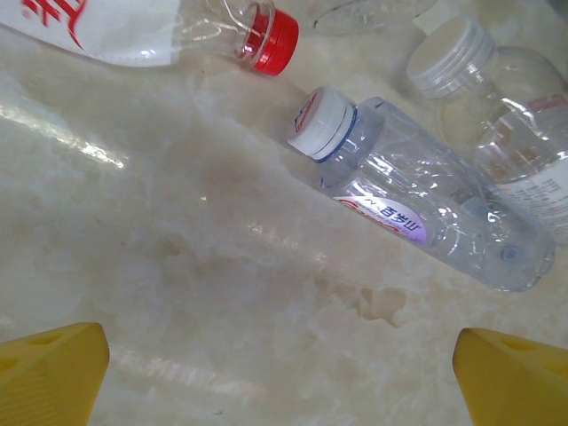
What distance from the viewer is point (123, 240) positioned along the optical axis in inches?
7.03

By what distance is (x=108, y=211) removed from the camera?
0.174 metres

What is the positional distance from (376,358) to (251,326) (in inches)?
3.99

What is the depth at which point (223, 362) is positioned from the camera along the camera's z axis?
209 mm

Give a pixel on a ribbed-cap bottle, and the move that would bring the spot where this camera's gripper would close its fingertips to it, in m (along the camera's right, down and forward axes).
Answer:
(497, 115), offset (0.117, -0.088, 0.092)

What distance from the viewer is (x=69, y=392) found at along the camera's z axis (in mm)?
79

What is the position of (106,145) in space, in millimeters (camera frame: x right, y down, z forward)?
(-83, -34, 168)

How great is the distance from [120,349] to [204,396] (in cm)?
5.9

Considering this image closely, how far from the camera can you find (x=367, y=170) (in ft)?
0.537

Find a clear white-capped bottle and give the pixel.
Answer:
(416,213)

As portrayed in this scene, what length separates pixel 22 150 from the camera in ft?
0.516

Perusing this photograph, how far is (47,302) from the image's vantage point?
0.564ft

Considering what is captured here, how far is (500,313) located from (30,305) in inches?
12.97

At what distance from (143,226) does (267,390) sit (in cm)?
13.1

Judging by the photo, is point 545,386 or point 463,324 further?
point 463,324

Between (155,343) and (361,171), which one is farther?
(155,343)

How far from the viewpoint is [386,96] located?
214mm

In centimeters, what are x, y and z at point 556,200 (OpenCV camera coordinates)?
(16.0, -0.9, 19.9)

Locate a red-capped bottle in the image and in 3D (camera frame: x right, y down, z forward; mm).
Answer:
(177, 27), at (-41, -78, 142)

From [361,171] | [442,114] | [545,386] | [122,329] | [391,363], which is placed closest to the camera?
[545,386]
